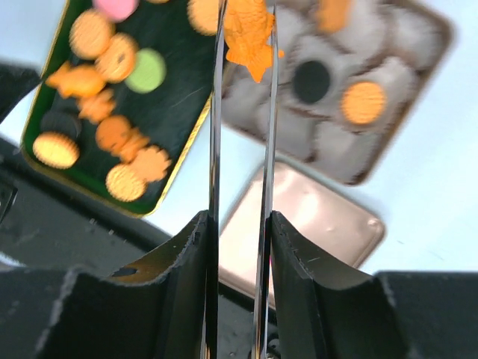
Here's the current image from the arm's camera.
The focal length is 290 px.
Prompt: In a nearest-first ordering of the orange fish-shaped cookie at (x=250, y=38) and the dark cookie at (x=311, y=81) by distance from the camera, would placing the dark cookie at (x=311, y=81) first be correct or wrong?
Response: wrong

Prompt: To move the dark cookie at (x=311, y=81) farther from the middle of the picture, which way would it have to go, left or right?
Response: right

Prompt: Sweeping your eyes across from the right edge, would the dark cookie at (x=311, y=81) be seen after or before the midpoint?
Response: before

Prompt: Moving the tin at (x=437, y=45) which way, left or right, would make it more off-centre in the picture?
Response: right

